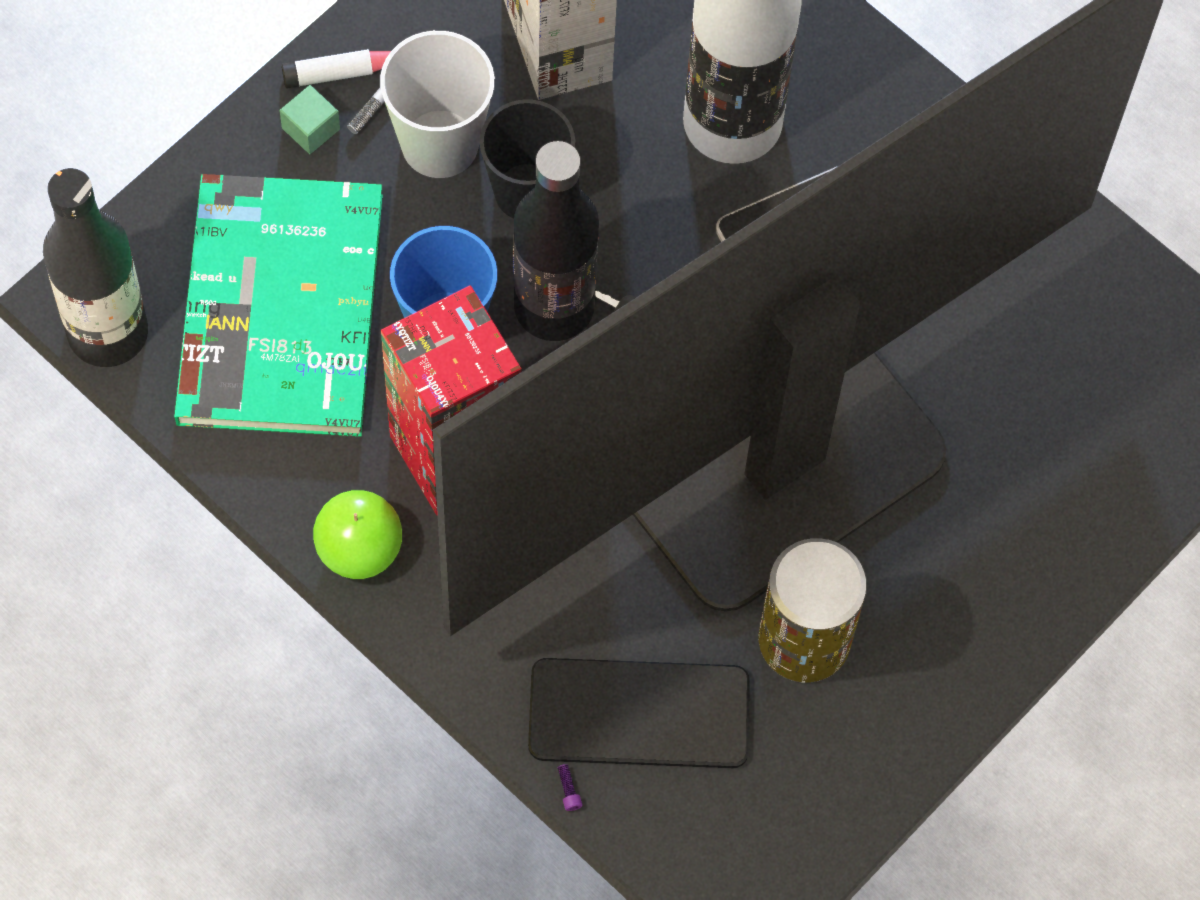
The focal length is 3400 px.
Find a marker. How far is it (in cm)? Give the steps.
Location: (332, 67)
Edges: (283, 76), (385, 59)
Apparent size = sqrt((385 - 283)^2 + (76 - 59)^2) = 103 px
True size: about 7.9 cm
Distance from the camera = focal length * true size / apparent size = 3400 * 7.9 / 103 = 260.8 cm
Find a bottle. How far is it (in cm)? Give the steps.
Location: (555, 249)
Edges: (514, 241), (597, 241)
Apparent size = 597 - 514 = 83 px
True size: about 5.8 cm
Distance from the camera = focal length * true size / apparent size = 3400 * 5.8 / 83 = 237.6 cm
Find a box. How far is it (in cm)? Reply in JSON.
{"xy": [439, 374], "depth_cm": 229.4}
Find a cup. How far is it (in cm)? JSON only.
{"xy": [519, 147], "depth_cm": 254.2}
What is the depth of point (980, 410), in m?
2.498
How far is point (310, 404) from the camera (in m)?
2.468
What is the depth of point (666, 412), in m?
2.241
